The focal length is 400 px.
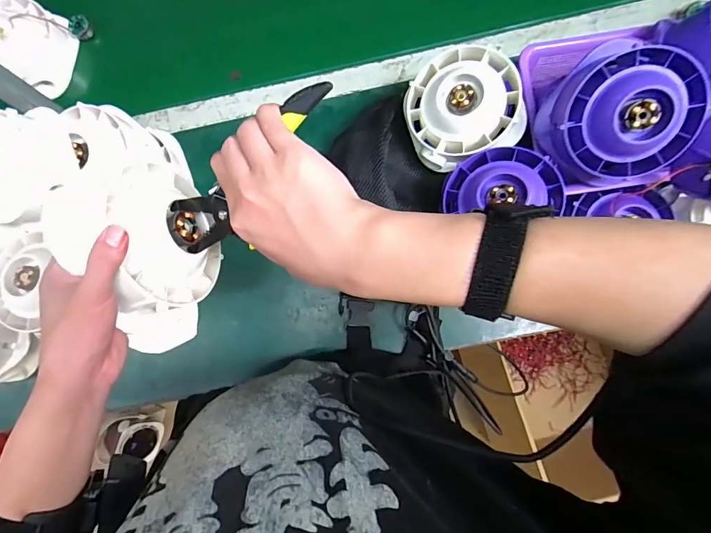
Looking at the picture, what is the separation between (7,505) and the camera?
0.777 feet

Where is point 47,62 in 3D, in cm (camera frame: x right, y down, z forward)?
(-45.9, -30.4, 54.4)

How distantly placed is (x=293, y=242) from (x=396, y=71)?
1.490ft

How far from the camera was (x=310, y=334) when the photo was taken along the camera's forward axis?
56.6 cm

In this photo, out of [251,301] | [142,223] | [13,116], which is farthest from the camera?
[251,301]

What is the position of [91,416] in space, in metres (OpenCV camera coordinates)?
(-0.193, 0.110, 0.271)

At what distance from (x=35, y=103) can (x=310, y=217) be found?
1.490ft

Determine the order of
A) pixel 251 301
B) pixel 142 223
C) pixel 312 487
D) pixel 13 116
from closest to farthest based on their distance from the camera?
pixel 312 487 → pixel 142 223 → pixel 13 116 → pixel 251 301

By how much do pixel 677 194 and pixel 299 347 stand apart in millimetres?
530

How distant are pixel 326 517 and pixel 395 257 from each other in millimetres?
146

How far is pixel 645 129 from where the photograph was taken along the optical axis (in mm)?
435

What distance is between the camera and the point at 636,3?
1.986 feet

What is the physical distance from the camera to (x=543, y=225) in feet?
0.707

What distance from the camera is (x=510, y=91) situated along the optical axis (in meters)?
0.488

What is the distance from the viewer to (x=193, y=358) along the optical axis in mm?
556

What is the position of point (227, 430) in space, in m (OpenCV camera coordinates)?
(-0.098, 0.125, 0.293)

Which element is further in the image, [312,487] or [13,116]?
[13,116]

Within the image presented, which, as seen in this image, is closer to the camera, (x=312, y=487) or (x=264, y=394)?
(x=312, y=487)

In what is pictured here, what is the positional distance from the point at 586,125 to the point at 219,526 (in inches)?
19.39

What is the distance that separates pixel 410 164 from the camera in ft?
1.791

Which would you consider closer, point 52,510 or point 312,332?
point 52,510

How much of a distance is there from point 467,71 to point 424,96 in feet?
0.175

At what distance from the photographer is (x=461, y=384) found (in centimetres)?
53.9
